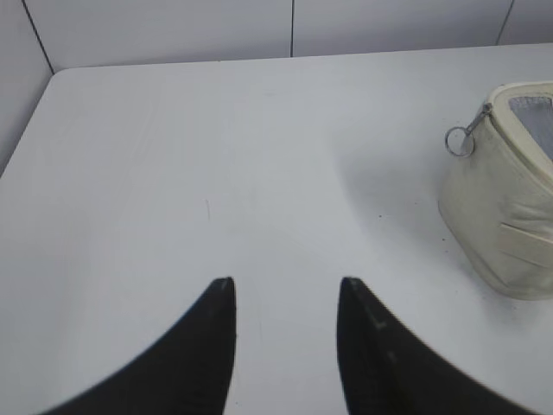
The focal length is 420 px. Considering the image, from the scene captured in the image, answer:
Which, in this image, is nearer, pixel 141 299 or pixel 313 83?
pixel 141 299

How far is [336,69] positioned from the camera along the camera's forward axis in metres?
0.68

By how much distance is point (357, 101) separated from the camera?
618 mm

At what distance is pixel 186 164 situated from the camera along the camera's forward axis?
523 millimetres

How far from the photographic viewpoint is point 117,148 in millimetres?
543

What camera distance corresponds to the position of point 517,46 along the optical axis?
732 millimetres

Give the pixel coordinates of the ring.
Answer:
(458, 141)

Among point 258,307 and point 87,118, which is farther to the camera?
point 87,118

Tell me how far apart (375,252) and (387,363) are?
1.198 feet

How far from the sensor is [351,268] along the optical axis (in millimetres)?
418

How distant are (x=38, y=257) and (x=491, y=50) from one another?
73.1 centimetres

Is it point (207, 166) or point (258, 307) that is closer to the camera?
point (258, 307)

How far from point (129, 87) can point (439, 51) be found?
508 mm

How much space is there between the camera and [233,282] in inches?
15.95

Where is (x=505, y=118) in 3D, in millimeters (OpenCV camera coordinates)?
(189, -62, 355)

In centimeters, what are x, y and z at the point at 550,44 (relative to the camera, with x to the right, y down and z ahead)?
(47.4, -25.7, 74.0)

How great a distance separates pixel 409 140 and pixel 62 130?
18.02 inches

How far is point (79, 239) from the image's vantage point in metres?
0.44
